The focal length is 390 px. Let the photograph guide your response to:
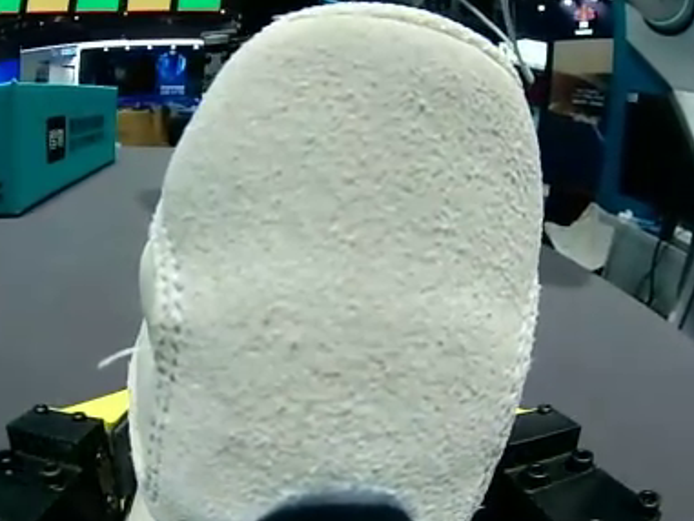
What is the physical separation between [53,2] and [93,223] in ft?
20.071

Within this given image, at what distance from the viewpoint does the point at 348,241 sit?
49 millimetres

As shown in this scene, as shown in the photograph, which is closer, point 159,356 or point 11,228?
point 159,356

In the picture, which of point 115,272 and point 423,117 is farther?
point 115,272

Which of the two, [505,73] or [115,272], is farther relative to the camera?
[115,272]

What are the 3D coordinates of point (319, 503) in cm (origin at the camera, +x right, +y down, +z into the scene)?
(-0.3, 3.4, 4.6)

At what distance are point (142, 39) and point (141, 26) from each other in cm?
21.2

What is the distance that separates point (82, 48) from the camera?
3856mm

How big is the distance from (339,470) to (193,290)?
0.032 metres

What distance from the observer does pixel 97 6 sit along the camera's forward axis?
3724mm

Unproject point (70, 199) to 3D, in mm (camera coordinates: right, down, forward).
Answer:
(-322, -71, 363)

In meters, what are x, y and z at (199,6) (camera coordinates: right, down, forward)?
(-2.012, -3.635, 4.330)

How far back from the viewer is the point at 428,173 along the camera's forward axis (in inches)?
1.96

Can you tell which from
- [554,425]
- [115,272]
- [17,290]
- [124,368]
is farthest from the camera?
[115,272]

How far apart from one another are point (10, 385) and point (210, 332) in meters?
0.147

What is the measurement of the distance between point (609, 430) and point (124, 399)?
0.665 ft

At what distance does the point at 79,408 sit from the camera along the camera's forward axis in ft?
0.228

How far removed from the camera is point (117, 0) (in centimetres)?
381.8

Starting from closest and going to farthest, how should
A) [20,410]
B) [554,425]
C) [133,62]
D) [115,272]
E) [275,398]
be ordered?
[275,398] → [554,425] → [20,410] → [115,272] → [133,62]

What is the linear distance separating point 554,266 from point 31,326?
44.4 centimetres

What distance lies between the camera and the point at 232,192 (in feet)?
0.159

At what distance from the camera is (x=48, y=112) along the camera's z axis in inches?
12.65

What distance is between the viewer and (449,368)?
0.166 feet
